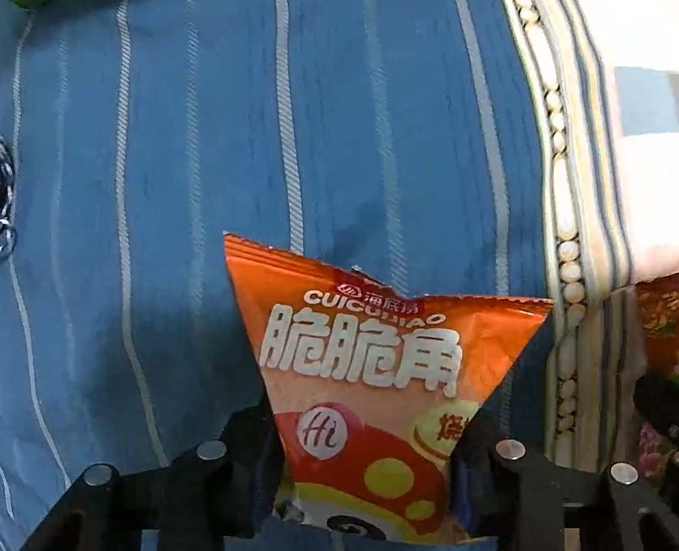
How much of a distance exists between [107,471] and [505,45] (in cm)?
17.6

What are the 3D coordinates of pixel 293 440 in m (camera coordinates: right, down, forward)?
(-0.010, 0.036, 0.080)

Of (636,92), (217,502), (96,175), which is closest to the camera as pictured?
(217,502)

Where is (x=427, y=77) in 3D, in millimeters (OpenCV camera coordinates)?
(30, -69, 121)

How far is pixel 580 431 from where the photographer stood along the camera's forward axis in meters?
0.121

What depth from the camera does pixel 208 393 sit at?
0.143 metres

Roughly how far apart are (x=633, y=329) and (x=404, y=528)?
104 mm

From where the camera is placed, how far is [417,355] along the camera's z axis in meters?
0.082

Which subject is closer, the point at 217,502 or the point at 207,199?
the point at 217,502

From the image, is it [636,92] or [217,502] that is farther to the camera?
[636,92]

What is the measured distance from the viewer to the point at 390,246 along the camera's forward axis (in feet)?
0.422

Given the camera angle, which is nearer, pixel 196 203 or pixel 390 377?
pixel 390 377

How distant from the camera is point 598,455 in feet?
0.387

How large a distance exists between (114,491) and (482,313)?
0.295 ft

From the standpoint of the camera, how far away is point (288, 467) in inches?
3.29

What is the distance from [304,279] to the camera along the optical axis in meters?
0.090

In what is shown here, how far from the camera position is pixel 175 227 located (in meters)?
0.136

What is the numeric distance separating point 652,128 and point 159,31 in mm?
203

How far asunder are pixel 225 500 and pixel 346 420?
0.031 meters

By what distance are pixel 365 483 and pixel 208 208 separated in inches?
4.07

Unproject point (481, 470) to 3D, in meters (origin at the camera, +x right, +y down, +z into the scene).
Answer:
(0.029, 0.041, 0.070)

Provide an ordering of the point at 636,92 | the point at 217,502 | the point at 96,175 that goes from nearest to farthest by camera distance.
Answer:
the point at 217,502 < the point at 636,92 < the point at 96,175

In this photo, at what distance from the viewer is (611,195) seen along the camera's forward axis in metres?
0.114
